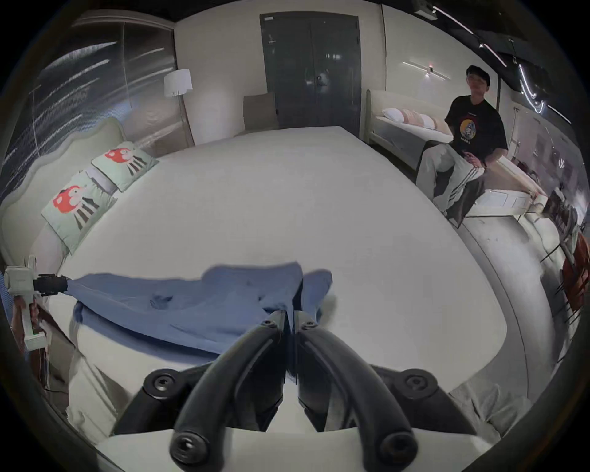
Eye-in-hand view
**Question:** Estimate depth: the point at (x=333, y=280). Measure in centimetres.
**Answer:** around 26.6 cm

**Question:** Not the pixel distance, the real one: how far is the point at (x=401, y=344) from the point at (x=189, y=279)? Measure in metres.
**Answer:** around 0.359 m

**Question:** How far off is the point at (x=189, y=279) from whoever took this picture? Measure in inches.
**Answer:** around 10.8 in

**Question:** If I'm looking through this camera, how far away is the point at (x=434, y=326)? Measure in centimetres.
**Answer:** around 19.1 cm

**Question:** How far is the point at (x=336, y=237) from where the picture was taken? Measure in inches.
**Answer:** around 12.9 in

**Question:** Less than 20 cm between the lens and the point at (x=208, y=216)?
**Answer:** no

